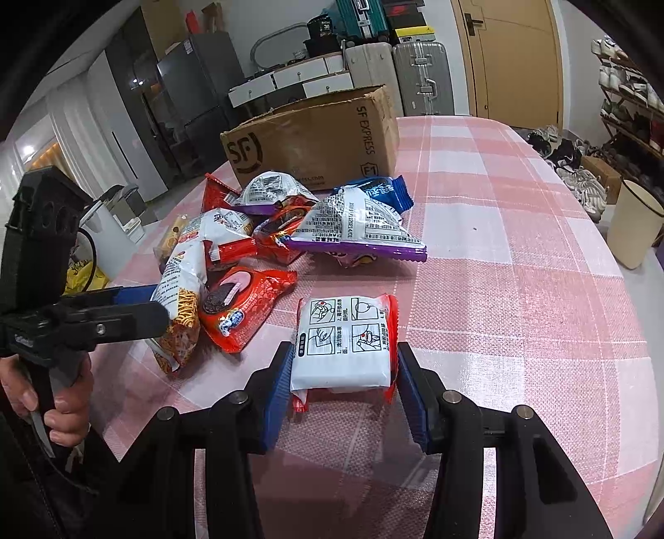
- How far is the pink checked tablecloth at (518,290) from where the picture was taken?
- 16.5 cm
- Can you tell if pixel (394,237) is closer to the camera than pixel (421,120)?
- Yes
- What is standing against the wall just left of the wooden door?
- Grey suitcases are standing there.
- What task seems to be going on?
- Picking up snack packets with a gripper.
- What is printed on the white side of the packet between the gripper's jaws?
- It has a grid of four small black-and-white instruction pictures.
- From the camera's point of view, which is nearer: pixel (272,234) or pixel (228,294)?
- Pixel (228,294)
